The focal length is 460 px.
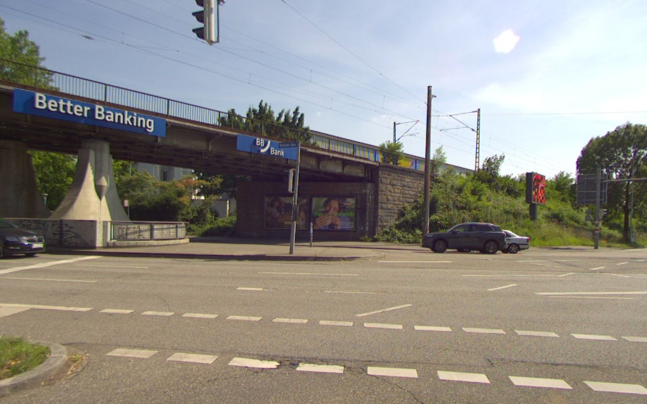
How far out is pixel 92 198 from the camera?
21012 mm

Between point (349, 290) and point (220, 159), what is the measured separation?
21270mm

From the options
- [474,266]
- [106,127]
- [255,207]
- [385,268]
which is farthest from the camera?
[255,207]

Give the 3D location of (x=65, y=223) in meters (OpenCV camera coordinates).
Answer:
(-9.96, 0.82, 17.37)

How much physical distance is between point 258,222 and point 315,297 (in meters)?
29.7

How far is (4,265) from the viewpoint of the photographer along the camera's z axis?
1320 centimetres

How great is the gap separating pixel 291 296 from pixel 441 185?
3602 centimetres

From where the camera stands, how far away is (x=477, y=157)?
51.5m

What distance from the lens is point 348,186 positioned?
37.3 meters

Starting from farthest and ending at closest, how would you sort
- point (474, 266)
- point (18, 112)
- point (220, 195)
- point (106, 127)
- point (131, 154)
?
1. point (220, 195)
2. point (131, 154)
3. point (106, 127)
4. point (18, 112)
5. point (474, 266)

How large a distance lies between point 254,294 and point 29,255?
38.0 ft

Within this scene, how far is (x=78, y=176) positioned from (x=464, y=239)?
63.8ft

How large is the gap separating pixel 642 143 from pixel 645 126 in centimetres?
233

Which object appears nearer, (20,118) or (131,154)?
(20,118)

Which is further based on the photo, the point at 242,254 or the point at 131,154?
the point at 131,154

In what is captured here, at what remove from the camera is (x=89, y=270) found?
12214 millimetres

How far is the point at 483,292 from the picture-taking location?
9835 mm

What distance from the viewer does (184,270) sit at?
1287 centimetres

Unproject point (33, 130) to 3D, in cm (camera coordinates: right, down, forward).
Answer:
(-1367, -324, 2139)

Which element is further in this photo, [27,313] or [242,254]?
[242,254]

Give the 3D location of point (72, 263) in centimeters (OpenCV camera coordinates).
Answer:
(-790, 185, 1410)

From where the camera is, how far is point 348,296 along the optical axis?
8994 mm

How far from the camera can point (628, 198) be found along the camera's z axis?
173 feet
